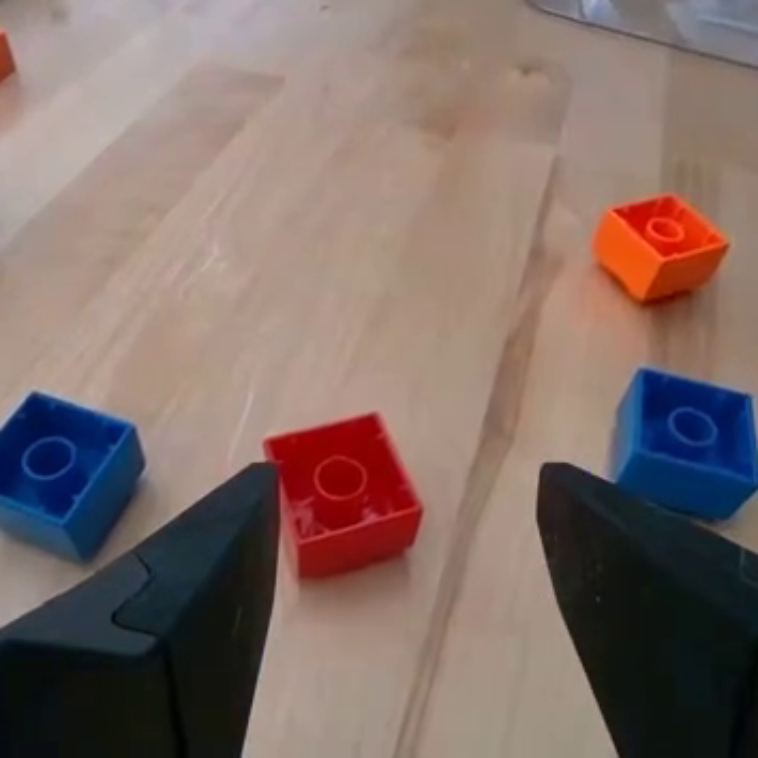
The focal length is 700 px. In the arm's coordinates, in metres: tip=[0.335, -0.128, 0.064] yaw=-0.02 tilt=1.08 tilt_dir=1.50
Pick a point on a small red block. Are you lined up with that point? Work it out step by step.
Small red block: at (343, 495)
Where the gripper would land if lowered straight down: (351, 672)
Offset right in the picture ≈ -0.003 m
Offset up in the picture ≈ 0.042 m
Picture right, in the arm's axes = (cos(yaw), sin(yaw)) = (cos(-0.02), sin(-0.02)) = (1.000, -0.020)
Picture up, in the arm's axes = (-sin(yaw), cos(yaw)) = (0.020, 1.000)
Move = offset right × picture right + offset up × picture up = -0.003 × (1.000, -0.020) + 0.042 × (0.020, 1.000) = (-0.002, 0.042) m
Target = tip + move = (0.335, -0.128) + (-0.002, 0.042) = (0.333, -0.086) m
Distance to move = √((-0.002)² + 0.042²) = 0.042 m
Lined up (within 0.02 m)? 0.042 ≥ 0.02, so no
